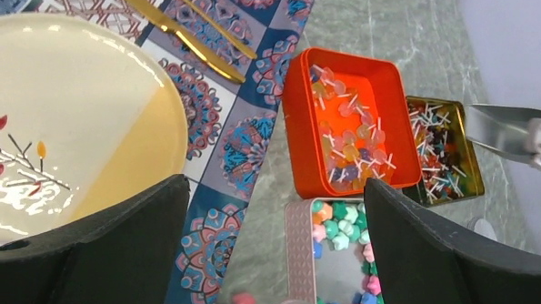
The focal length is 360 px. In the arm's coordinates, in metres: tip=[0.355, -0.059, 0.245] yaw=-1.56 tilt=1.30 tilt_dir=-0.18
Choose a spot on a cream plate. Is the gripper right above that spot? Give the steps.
Cream plate: pixel (94, 131)
Going straight down, the gripper lands at: (146, 234)
Gap right in the picture ≈ -0.059 m
Gap up in the picture ≈ 0.086 m
Picture right, in the arm's axes = (cos(yaw), sin(yaw)) = (cos(-1.56), sin(-1.56)) = (0.011, -1.000)
Picture up, in the arm's axes = (-sin(yaw), cos(yaw)) = (1.000, 0.011)
Move = gap right × picture right + gap up × picture up = -0.059 × (0.011, -1.000) + 0.086 × (1.000, 0.011) = (0.085, 0.060) m
New position = tip + move = (0.355, -0.059) + (0.085, 0.060) = (0.440, 0.001) m
Length of the move = √(0.085² + 0.060²) = 0.104 m
Lined up (within 0.02 m)? 0.104 ≥ 0.02, so no
